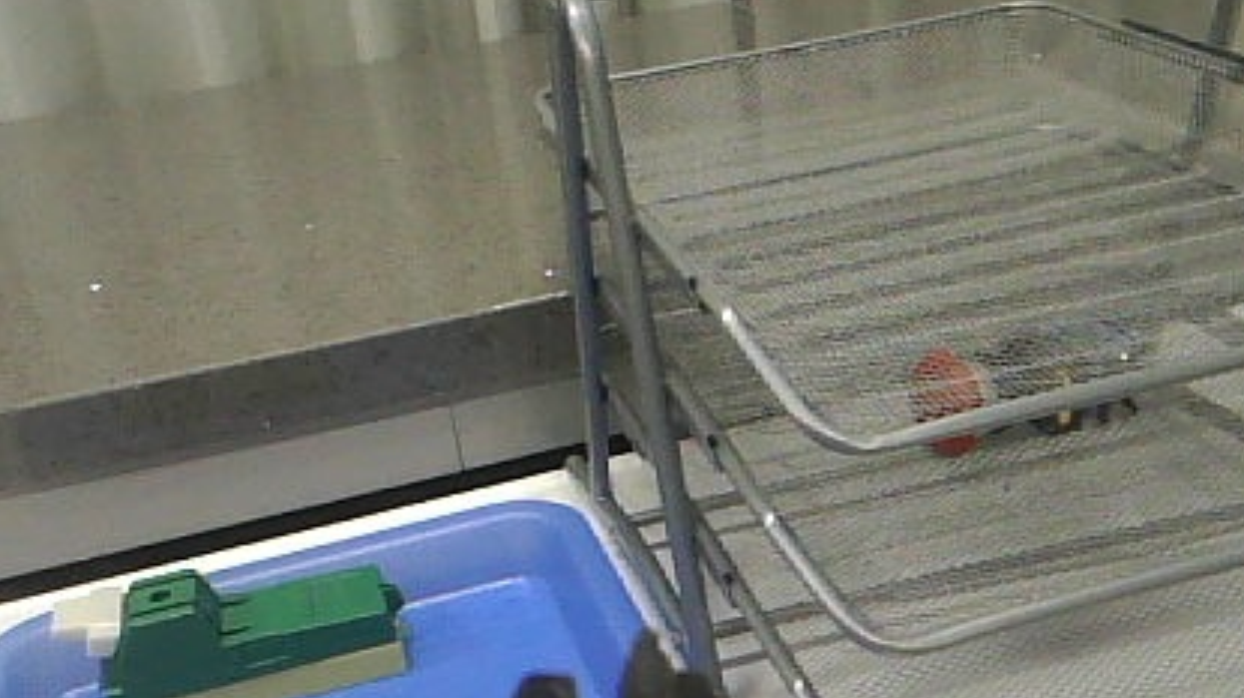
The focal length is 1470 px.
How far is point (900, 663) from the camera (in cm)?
57.3
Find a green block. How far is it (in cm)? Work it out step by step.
Position in the image: (202, 651)
Opposite edges: (104, 665), (399, 600)
Apparent size = √((399 − 104)² + (665 − 600)²) = 302 px
Actual size ≈ 11.7 cm
Distance from the camera = focal length × actual size / apparent size = 1470 × 11.7 / 302 = 57.0 cm
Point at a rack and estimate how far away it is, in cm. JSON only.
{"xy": [1074, 343], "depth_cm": 46.2}
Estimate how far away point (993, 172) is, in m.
0.620
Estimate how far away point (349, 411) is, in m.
0.717
